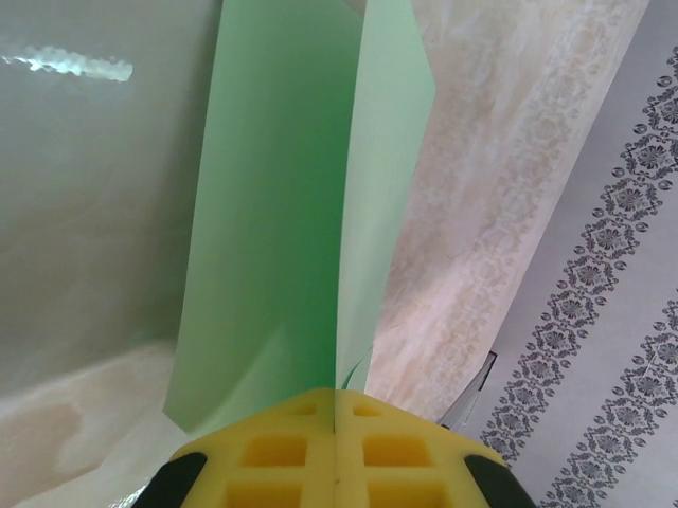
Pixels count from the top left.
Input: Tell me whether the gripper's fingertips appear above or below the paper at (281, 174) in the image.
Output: The gripper's fingertips appear below the paper at (281, 174) in the image.
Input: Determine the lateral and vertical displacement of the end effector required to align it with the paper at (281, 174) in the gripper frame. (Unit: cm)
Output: Move the gripper 1.2 centimeters to the left and 4.9 centimeters up.
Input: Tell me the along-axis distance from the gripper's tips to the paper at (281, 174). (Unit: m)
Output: Roughly 0.017 meters.
